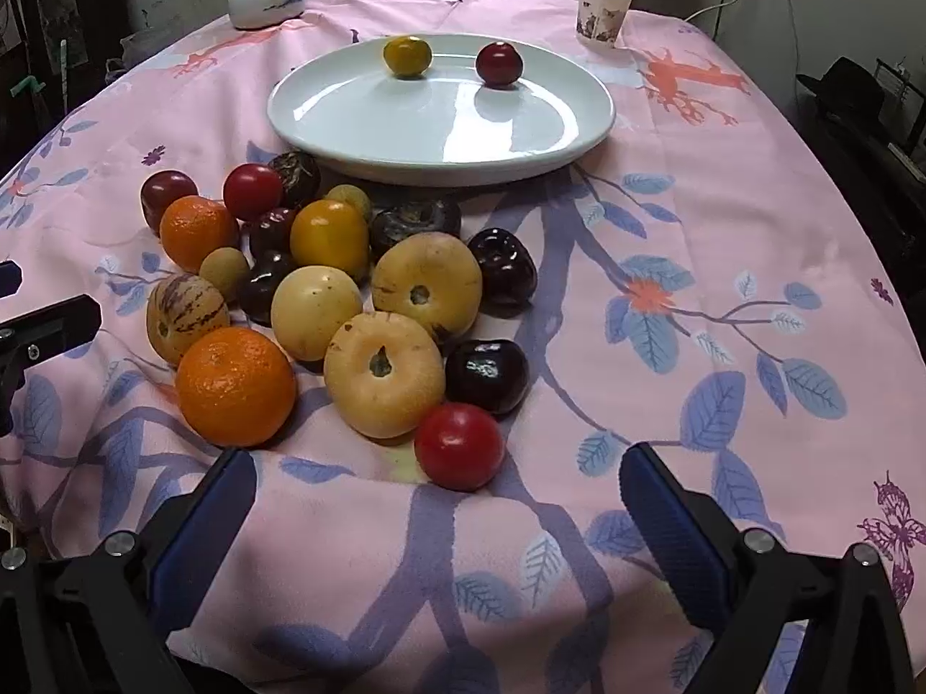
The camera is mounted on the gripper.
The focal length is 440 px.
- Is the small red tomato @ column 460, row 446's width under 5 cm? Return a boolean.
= True
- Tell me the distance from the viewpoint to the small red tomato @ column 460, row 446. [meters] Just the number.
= 0.138
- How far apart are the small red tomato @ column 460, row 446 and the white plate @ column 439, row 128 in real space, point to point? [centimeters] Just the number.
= 24.0
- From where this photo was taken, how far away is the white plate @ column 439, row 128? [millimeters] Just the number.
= 297
